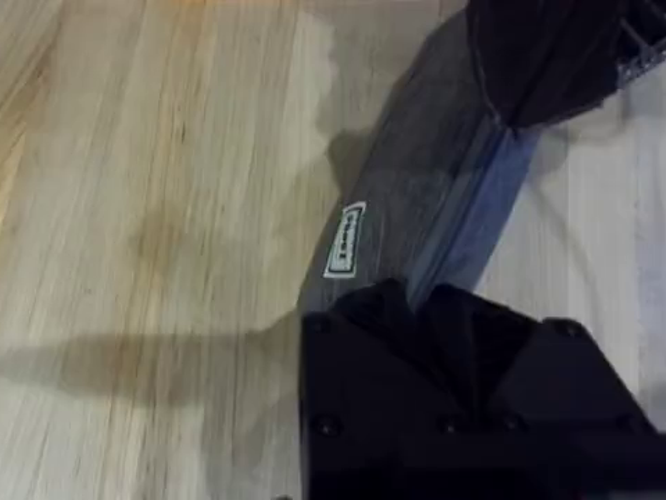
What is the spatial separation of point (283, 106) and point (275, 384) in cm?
16.0

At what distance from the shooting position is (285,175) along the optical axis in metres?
0.290

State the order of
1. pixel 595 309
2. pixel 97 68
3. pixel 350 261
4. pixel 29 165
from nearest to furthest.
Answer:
pixel 350 261, pixel 29 165, pixel 97 68, pixel 595 309

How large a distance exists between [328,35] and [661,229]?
0.243 metres

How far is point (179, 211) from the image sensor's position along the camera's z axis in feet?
0.892

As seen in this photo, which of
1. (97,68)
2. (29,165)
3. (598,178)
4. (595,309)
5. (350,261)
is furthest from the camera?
(598,178)

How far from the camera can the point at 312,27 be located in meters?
0.317

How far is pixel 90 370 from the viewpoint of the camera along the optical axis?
0.800 feet

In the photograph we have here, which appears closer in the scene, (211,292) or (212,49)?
(211,292)

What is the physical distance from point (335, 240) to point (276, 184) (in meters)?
0.059

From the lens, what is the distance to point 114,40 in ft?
0.938

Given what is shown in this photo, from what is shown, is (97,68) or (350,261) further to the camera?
(97,68)

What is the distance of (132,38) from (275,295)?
0.566ft

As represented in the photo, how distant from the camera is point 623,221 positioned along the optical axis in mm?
333

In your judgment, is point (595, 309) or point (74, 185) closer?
point (74, 185)

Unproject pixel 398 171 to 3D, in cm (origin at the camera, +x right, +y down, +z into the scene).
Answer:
(3.0, -3.6, 23.8)

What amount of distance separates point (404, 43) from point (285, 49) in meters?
0.077

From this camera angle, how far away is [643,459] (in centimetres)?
9.2

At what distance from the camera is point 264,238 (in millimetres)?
279

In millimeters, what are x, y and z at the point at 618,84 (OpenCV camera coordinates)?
(81, -47, 153)

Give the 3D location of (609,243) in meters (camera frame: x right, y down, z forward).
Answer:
(0.169, -0.004, 0.328)

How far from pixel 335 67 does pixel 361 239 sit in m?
0.132

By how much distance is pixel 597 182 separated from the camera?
33.6 cm
